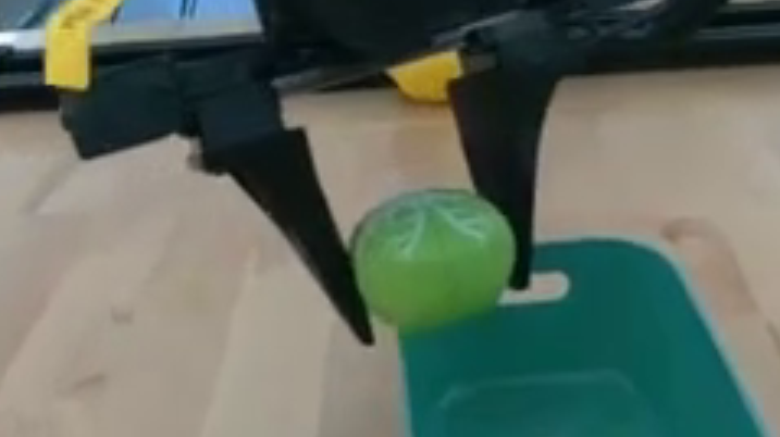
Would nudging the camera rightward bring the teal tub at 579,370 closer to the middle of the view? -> yes
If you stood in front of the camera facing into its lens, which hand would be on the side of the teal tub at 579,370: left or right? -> left
